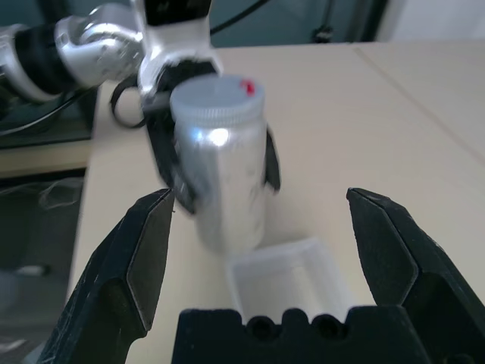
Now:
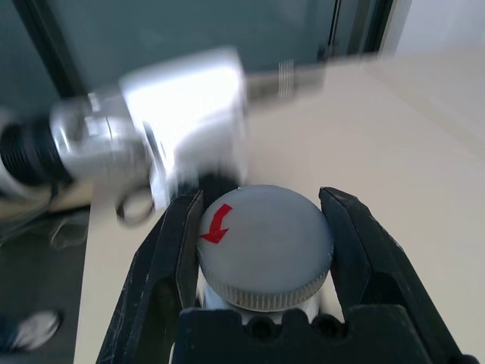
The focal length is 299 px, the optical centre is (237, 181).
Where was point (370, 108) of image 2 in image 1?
[353, 81]
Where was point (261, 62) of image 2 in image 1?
[260, 44]
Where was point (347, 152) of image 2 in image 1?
[326, 114]
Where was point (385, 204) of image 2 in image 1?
[353, 157]
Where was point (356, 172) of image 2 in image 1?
[332, 131]
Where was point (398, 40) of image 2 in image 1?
[393, 34]
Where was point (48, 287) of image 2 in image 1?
[35, 243]
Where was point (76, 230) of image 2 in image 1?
[65, 193]
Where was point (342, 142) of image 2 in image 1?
[323, 106]
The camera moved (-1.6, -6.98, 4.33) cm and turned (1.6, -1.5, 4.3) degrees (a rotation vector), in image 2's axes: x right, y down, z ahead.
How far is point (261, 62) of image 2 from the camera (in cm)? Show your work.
Match in image 1: (260, 44)
Lens distortion: small
Without the rotation = (260, 44) rotated by (-1.6, 1.5, -4.3) degrees = (258, 52)
Parallax in y = 52 − 62 = -10 px
Pixels from centre = 52 − 181 = -129 px
Depth = (focal length × move down − pixels from centre × move ahead) / parallax = (299 × (-6.98) − (-129) × 4.33) / (-10) = (-2087.02 − (-558.57)) / (-10) = -1528.45 / (-10) = 152.8 cm
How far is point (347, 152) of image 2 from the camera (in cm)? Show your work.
Match in image 1: (326, 114)
Lens distortion: small
Without the rotation = (326, 114) rotated by (-1.6, 1.5, -4.3) degrees = (329, 115)
Parallax in y = 115 − 152 = -37 px
Pixels from centre = 115 − 181 = -66 px
Depth = (focal length × move down − pixels from centre × move ahead) / parallax = (299 × (-6.98) − (-66) × 4.33) / (-37) = (-2087.02 − (-285.78)) / (-37) = -1801.24 / (-37) = 48.7 cm
